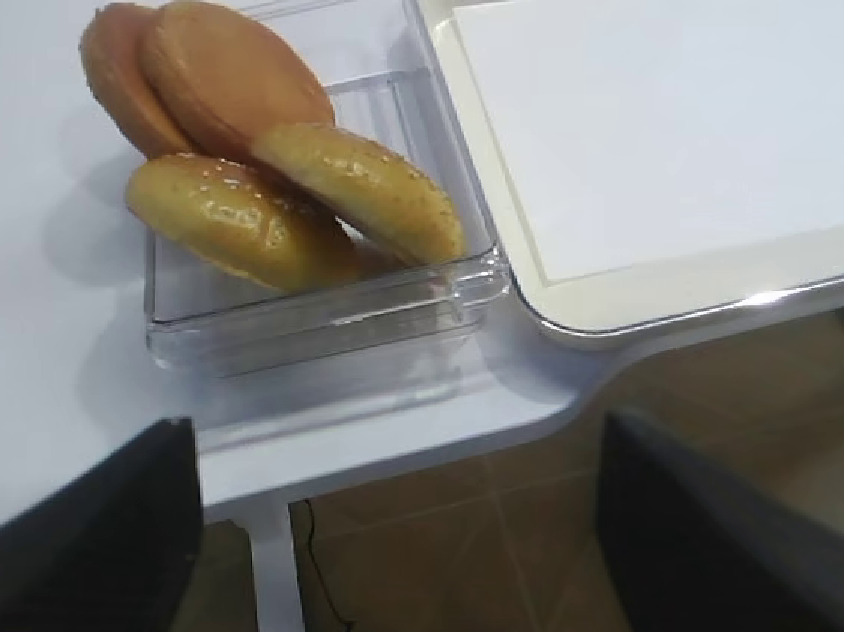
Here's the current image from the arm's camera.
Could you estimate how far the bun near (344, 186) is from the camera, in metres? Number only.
0.252

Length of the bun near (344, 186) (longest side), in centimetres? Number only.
8.2

